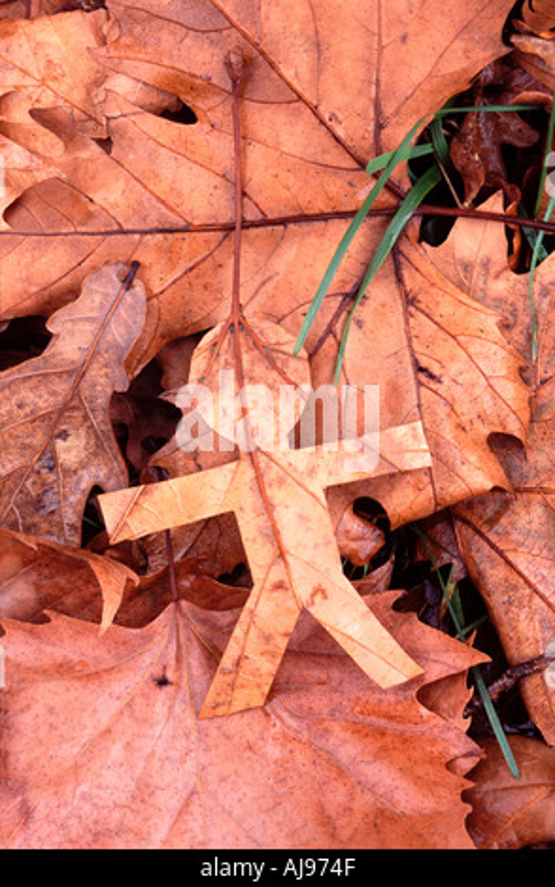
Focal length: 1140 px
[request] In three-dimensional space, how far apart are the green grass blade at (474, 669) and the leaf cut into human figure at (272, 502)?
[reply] 9.0 cm
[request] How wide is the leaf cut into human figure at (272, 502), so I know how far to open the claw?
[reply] 8.7 cm
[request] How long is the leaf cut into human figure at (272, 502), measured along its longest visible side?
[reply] 17.2 cm
